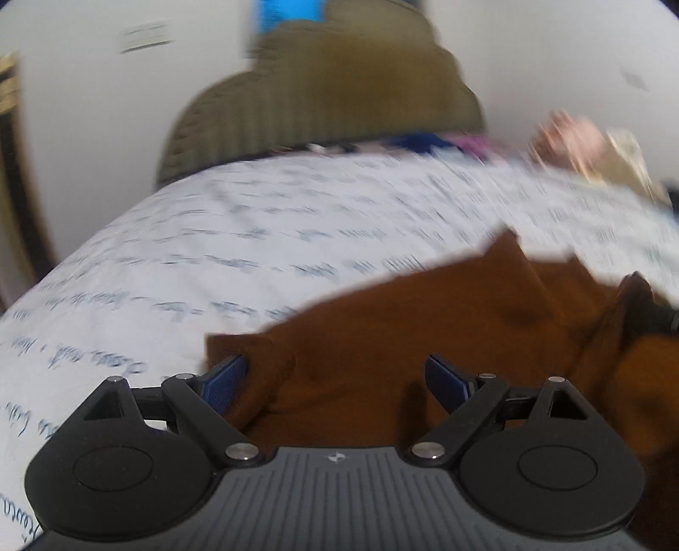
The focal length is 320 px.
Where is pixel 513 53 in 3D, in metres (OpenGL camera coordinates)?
(1.245, 1.595, -1.519)

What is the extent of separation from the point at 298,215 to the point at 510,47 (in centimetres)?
231.3

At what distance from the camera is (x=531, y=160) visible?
3.477ft

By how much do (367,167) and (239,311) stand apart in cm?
41.1

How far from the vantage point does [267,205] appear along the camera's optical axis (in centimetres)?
40.9

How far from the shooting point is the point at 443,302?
0.753 feet

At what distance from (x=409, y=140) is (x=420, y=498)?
120.3 cm

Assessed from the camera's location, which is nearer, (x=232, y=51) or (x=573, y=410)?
(x=573, y=410)

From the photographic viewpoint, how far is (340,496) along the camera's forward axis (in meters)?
0.05

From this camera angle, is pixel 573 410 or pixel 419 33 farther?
pixel 419 33

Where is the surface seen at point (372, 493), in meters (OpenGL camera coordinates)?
(0.007, -0.038, -0.048)

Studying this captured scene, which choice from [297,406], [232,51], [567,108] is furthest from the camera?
[567,108]

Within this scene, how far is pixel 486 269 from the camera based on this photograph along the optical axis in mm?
252

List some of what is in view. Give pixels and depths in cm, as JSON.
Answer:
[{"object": "white sheet", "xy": [254, 254], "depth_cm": 30.0}, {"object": "brown knit garment", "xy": [424, 313], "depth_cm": 22.0}, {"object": "olive padded headboard", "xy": [331, 106], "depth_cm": 116.8}]

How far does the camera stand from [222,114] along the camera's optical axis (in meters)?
0.92

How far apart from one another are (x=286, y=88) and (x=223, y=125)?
28.4cm

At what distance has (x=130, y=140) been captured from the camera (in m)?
0.79

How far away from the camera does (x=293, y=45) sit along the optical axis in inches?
37.40
